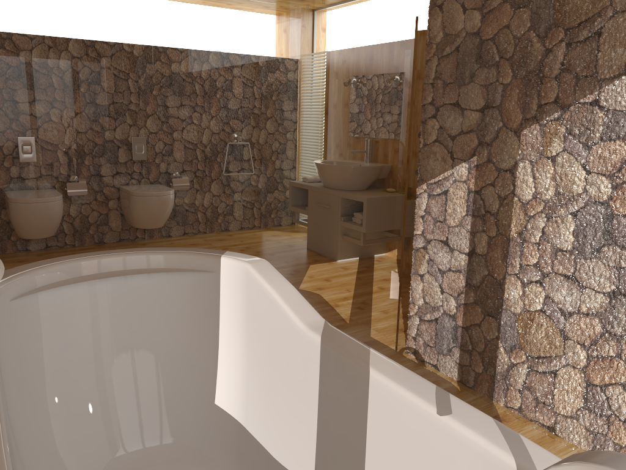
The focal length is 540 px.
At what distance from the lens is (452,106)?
2273mm

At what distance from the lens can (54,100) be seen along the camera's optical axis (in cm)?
435

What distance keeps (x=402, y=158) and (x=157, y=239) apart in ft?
8.83

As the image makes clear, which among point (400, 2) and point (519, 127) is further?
point (400, 2)

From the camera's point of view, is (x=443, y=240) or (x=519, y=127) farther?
(x=443, y=240)

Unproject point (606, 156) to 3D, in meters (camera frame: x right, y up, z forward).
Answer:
(0.95, 0.25, 1.75)

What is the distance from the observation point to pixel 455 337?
2382 millimetres

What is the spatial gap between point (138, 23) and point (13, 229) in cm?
199

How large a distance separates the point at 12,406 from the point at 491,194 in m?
1.77

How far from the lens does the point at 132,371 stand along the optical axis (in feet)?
5.88

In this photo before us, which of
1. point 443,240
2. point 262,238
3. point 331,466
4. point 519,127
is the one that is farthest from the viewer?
point 262,238

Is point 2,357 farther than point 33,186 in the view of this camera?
No

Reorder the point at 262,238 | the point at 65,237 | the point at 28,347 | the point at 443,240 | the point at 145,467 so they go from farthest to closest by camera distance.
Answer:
the point at 262,238
the point at 65,237
the point at 443,240
the point at 145,467
the point at 28,347

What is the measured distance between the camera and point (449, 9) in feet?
7.34

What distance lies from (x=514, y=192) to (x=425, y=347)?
879 mm

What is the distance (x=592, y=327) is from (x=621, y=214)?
0.40 m

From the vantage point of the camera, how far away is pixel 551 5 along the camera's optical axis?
186cm

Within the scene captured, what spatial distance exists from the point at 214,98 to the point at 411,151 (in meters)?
3.05

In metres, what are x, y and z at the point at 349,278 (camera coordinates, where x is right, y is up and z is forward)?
(0.27, -0.32, 3.96)

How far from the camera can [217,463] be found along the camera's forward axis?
1716 millimetres

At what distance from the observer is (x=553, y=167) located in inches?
75.3

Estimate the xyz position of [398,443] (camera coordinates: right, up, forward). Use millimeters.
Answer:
(181, -440, 1144)

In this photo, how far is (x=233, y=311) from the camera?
1.76m
